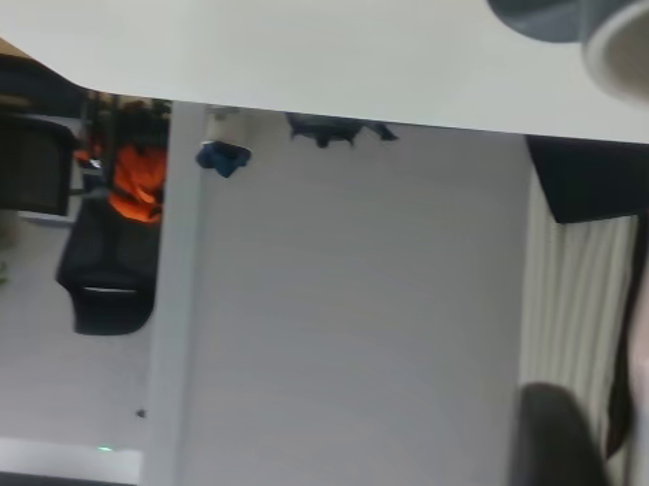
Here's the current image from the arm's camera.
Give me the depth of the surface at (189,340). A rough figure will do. 1.49 m
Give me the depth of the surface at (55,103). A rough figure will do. 3.08 m
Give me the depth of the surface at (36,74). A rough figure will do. 2.77 m
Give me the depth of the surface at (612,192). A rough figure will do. 1.06 m
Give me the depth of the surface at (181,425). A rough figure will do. 1.48 m
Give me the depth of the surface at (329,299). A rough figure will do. 1.48 m
